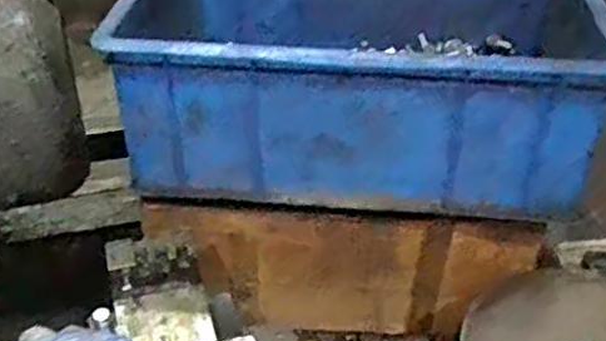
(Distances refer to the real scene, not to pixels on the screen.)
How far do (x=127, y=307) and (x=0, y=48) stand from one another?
0.779 ft

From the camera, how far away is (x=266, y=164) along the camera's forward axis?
62.3cm

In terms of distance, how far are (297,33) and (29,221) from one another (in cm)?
38.0

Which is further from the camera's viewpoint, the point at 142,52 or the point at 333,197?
the point at 333,197

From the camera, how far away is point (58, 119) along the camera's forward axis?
664mm

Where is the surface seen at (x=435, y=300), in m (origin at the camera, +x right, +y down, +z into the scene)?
(0.128, 0.125, 0.718)

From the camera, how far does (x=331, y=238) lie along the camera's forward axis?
26.39 inches

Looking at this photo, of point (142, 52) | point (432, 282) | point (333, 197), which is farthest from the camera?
point (432, 282)

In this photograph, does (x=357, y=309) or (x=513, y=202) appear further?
(x=357, y=309)

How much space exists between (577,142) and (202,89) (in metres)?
0.293

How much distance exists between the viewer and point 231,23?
0.856m

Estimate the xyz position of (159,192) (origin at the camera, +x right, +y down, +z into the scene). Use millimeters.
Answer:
(-121, 19, 645)

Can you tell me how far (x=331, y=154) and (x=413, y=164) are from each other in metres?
0.067

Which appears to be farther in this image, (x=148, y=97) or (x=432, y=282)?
(x=432, y=282)

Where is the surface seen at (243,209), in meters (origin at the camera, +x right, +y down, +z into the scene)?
(-0.051, 0.035, 0.655)

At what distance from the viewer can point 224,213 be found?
659 millimetres

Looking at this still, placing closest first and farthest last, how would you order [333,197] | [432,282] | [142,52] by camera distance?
1. [142,52]
2. [333,197]
3. [432,282]

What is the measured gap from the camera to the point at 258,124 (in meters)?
0.604

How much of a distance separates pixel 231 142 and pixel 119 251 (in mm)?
124

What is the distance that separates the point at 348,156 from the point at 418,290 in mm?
181

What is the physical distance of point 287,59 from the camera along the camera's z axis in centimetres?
55.4

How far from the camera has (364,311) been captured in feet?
2.395

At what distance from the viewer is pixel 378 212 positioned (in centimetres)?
64.2
